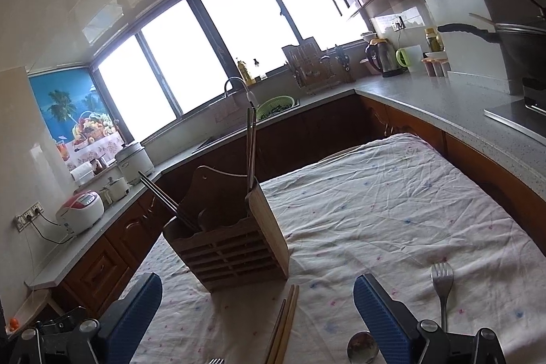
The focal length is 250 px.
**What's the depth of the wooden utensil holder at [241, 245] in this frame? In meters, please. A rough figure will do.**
0.33m

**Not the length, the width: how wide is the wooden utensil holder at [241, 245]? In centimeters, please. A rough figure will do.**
15cm

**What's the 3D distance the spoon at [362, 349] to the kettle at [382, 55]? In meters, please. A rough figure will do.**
1.53m

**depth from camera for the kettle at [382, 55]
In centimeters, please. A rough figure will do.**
112cm

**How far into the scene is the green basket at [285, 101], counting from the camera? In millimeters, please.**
1633mm

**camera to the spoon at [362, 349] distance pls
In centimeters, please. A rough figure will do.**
19cm

